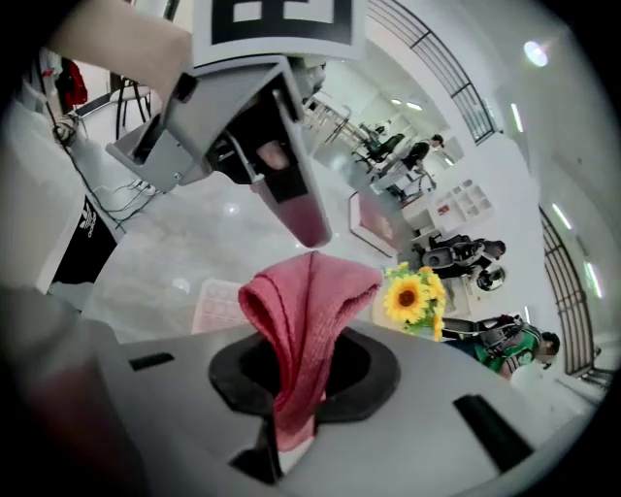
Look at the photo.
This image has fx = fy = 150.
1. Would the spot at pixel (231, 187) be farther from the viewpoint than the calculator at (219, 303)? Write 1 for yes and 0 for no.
1
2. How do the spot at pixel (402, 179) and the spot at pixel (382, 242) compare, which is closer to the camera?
The spot at pixel (382, 242)
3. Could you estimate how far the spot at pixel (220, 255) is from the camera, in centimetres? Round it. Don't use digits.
Twenty-one centimetres
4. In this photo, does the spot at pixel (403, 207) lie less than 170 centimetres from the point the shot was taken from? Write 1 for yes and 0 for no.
0
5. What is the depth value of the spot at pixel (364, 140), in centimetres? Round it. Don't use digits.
Three hundred twenty-seven centimetres
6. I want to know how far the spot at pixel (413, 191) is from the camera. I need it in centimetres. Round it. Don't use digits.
Three hundred thirty-three centimetres
